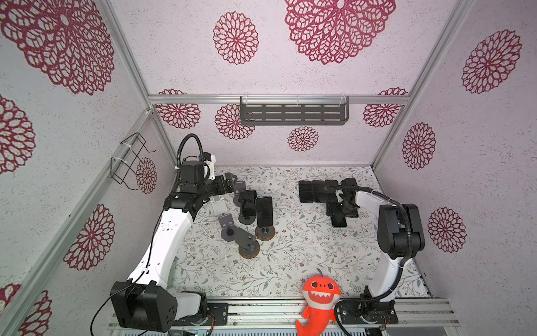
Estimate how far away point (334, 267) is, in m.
0.868
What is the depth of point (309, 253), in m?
0.905
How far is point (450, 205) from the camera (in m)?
0.776
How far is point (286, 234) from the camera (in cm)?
96.2
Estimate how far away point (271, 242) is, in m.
0.933
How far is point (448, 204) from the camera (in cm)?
78.5
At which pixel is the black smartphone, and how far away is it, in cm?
(306, 194), 110.2 cm
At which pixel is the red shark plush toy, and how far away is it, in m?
(320, 291), 0.731 m
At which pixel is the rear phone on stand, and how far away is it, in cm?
(248, 198), 106.9 cm
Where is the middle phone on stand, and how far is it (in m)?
(265, 211), 0.878 m
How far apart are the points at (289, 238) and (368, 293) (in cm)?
37.3
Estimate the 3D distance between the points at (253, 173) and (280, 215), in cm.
31.8
